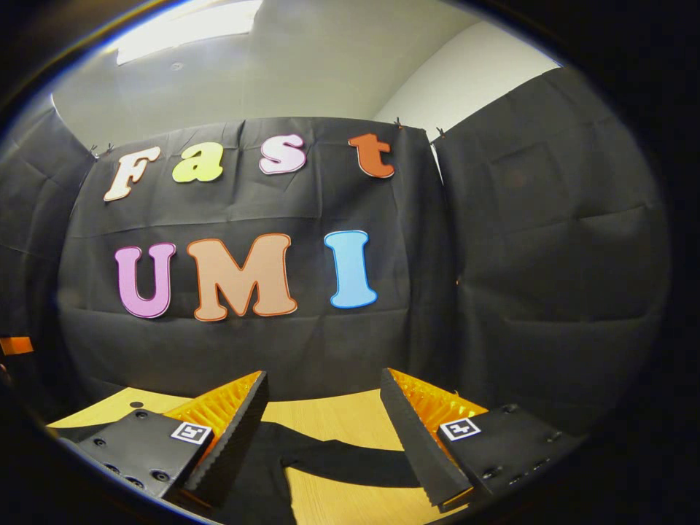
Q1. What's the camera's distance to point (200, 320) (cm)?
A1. Maybe 71.0 cm.

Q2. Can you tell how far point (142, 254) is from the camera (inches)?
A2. Looks like 27.1 in.

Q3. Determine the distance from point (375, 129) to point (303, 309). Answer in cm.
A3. About 126.6 cm apart.

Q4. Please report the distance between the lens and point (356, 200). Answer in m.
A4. It's about 1.080 m away.

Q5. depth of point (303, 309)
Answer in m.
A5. The depth is 0.855 m.

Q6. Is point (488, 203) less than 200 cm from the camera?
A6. Yes

